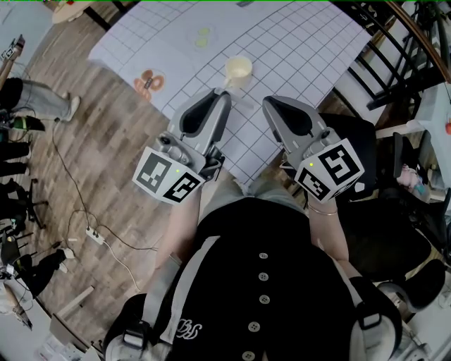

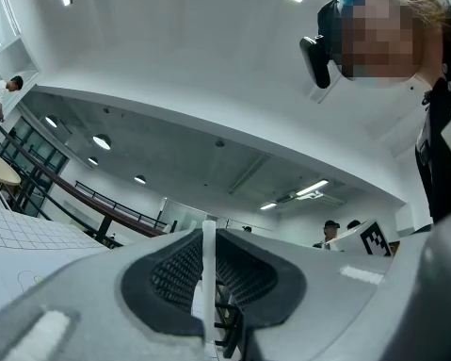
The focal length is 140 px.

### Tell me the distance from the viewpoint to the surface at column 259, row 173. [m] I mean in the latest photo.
Approx. 4.74 meters

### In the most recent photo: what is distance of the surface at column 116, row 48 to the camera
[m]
Approx. 1.69 meters

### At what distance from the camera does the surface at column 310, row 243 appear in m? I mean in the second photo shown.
Approx. 4.71 meters

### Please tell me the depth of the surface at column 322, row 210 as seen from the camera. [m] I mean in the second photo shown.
Approx. 4.74 meters

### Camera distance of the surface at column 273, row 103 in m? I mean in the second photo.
Approx. 1.80 meters

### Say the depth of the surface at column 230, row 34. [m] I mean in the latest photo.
Approx. 1.57 meters

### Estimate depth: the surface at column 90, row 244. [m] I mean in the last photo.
Approx. 0.62 meters

